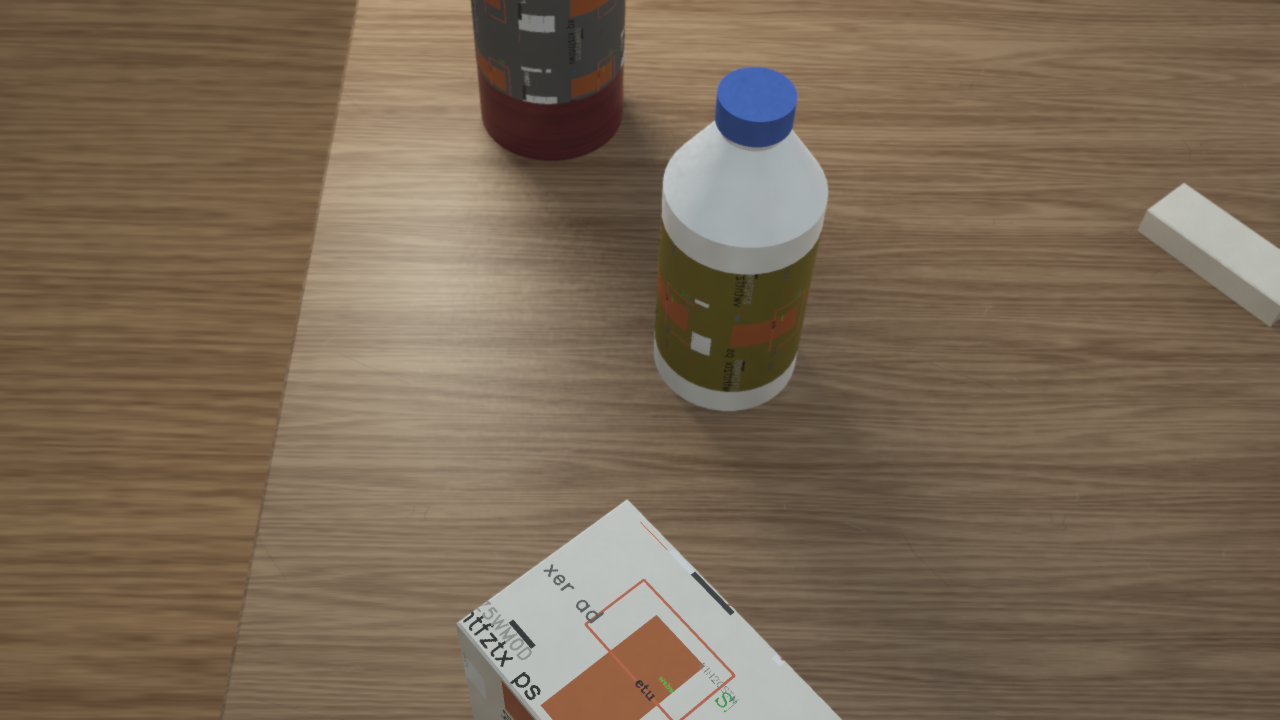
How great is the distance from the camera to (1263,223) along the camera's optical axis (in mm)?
693

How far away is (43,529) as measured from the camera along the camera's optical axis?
1.322 m

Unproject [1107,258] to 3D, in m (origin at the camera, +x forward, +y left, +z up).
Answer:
(0.677, -0.233, 0.051)

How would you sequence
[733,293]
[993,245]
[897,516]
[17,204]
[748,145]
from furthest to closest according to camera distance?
[17,204]
[993,245]
[897,516]
[733,293]
[748,145]

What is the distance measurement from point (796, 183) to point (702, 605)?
21.0cm

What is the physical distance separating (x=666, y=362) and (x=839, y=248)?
122 millimetres

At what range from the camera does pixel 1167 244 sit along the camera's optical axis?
0.676m

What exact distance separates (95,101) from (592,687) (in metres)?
1.533

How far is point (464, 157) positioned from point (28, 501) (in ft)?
2.790

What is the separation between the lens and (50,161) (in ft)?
5.298

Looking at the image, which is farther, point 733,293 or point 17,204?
point 17,204

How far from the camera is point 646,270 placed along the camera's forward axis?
0.664 metres

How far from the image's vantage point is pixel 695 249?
53.7 cm

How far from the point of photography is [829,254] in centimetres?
67.3

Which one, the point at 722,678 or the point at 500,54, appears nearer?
the point at 722,678

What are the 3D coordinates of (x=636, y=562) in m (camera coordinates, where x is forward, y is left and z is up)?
(0.377, 0.001, -0.056)

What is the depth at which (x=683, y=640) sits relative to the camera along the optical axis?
1.191 feet

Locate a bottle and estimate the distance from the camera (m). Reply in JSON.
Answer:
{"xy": [738, 247], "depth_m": 0.526}
